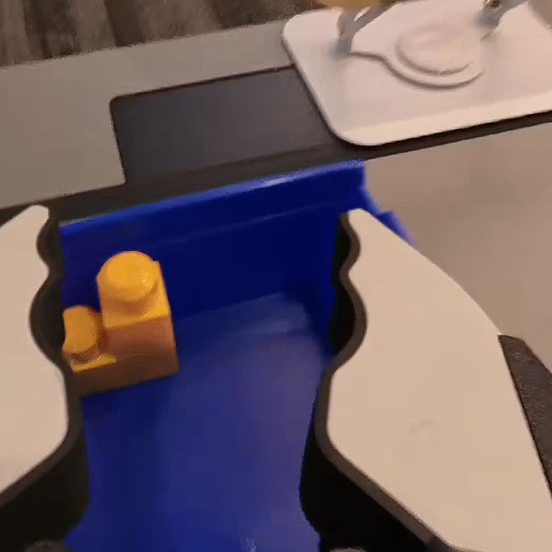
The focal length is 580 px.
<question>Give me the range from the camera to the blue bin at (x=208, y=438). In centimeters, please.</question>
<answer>32.1 cm</answer>
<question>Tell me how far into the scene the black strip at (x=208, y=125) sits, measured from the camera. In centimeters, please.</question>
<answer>44.7 cm</answer>
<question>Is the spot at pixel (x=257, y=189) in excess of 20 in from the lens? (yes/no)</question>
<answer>no</answer>
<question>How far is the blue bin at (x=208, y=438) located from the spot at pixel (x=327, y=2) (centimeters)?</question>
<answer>25.5 cm</answer>
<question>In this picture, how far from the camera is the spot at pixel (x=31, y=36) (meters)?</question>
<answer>1.591 m</answer>
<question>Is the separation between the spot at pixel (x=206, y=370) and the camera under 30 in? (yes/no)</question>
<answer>yes</answer>
